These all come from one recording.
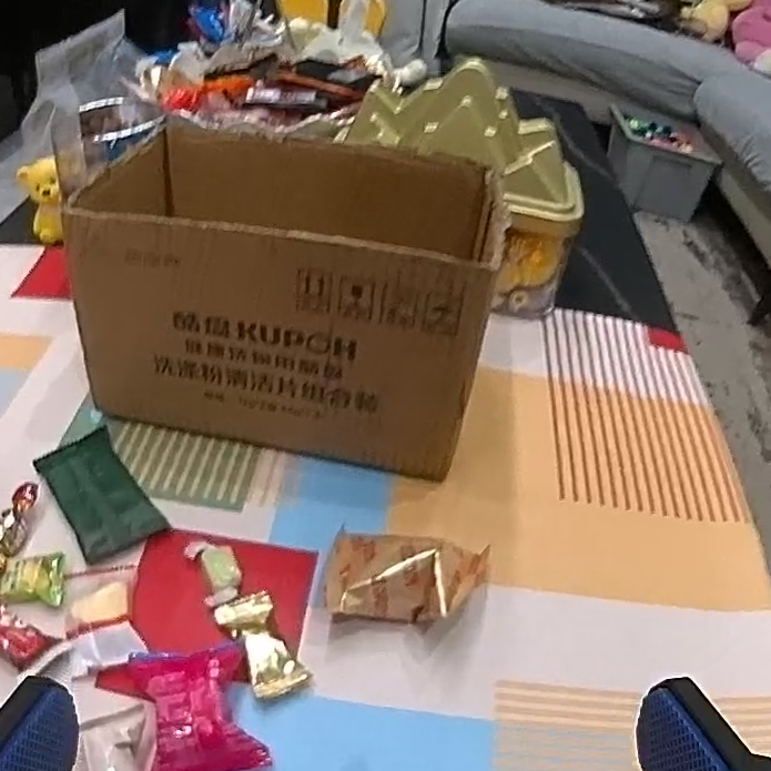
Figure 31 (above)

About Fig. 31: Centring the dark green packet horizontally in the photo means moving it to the right.
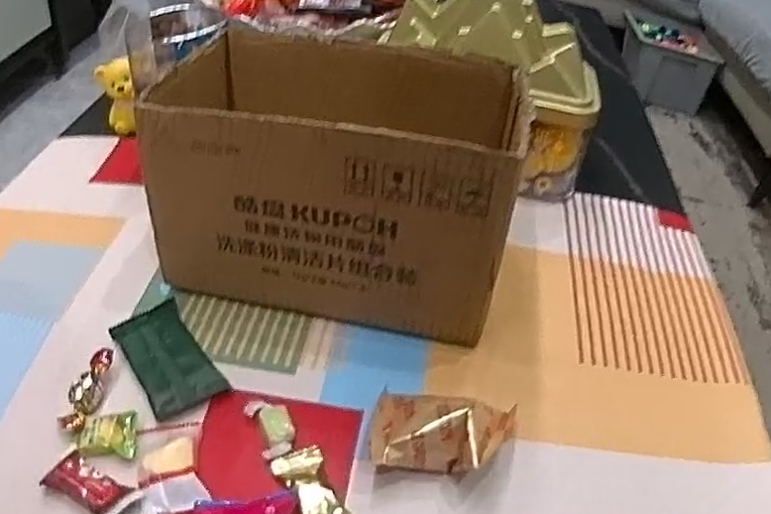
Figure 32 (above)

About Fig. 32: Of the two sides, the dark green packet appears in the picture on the left.
